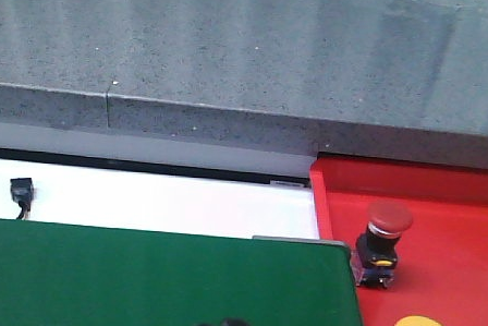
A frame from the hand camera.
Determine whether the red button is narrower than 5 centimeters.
yes
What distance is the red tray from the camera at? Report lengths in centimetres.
51.7
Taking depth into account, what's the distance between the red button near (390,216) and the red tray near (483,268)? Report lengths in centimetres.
14.0
